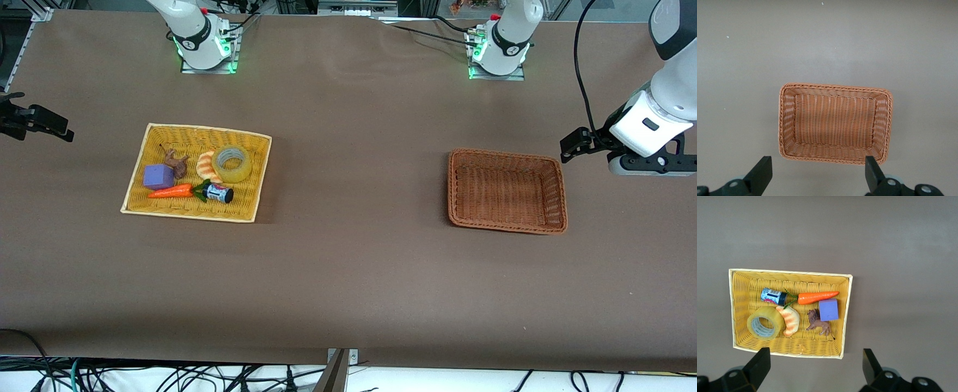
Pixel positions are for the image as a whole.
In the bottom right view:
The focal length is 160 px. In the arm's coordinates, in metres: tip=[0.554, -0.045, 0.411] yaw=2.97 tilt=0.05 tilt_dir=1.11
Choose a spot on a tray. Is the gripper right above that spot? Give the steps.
Tray: at (790, 273)
Spot straight below the gripper: (826, 293)
Gap right in the picture ≈ -0.109 m
Gap up in the picture ≈ 0.071 m
Picture right, in the arm's axes = (cos(yaw), sin(yaw)) = (cos(2.97), sin(2.97)) = (-0.985, 0.171)
Picture up, in the arm's axes = (-sin(yaw), cos(yaw)) = (-0.171, -0.985)
Move = gap right × picture right + gap up × picture up = -0.109 × (-0.985, 0.171) + 0.071 × (-0.171, -0.985) = (0.095, -0.089) m
New position = tip + move = (0.554, -0.045) + (0.095, -0.089) = (0.649, -0.134) m
Distance to move = √(0.095² + (-0.089)²) = 0.130 m
Lined up (within 0.02 m)? 0.130 ≥ 0.02, so no
